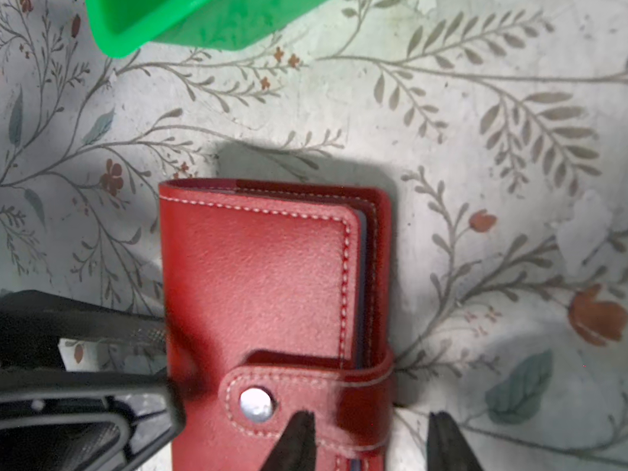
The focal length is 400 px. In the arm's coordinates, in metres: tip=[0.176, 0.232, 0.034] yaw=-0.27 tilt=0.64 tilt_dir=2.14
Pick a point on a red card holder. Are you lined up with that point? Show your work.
Red card holder: pixel (275, 253)
Going straight down, the gripper lands at: (387, 412)
Gap right in the picture ≈ -0.029 m
Gap up in the picture ≈ 0.038 m
Picture right, in the arm's axes = (cos(yaw), sin(yaw)) = (cos(-0.27), sin(-0.27)) = (0.964, -0.267)
Picture up, in the arm's axes = (-sin(yaw), cos(yaw)) = (0.267, 0.964)
Move = gap right × picture right + gap up × picture up = -0.029 × (0.964, -0.267) + 0.038 × (0.267, 0.964) = (-0.018, 0.044) m
New position = tip + move = (0.176, 0.232) + (-0.018, 0.044) = (0.158, 0.276) m
Distance to move = √((-0.018)² + 0.044²) = 0.048 m
Lined up (within 0.02 m)? 0.048 ≥ 0.02, so no
